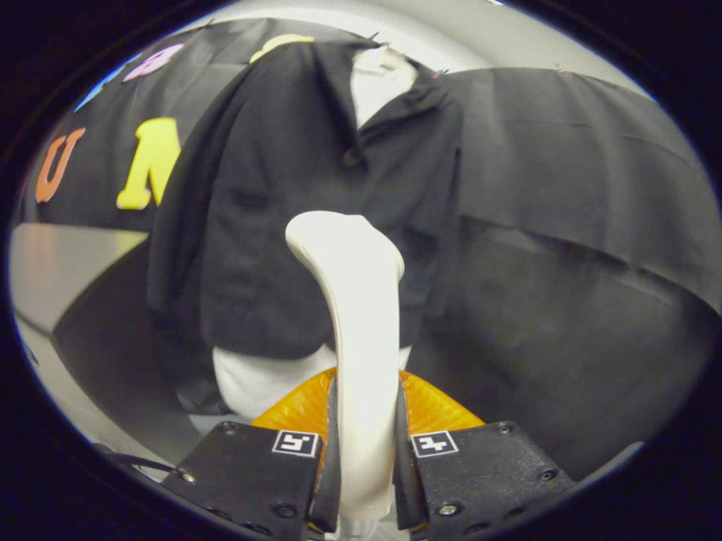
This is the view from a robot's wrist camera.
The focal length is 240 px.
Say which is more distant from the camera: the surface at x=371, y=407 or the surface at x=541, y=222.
In terms of distance to the camera, between the surface at x=371, y=407 and the surface at x=541, y=222 the larger belongs to the surface at x=541, y=222.
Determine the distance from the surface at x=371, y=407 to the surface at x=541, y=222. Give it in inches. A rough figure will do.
The real-world distance between the surface at x=371, y=407 and the surface at x=541, y=222 is approximately 22 in.
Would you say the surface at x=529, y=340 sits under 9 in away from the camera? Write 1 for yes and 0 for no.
0
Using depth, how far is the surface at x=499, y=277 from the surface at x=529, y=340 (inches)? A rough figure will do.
The surface at x=529, y=340 lies at a distance from the surface at x=499, y=277 of about 8 in.
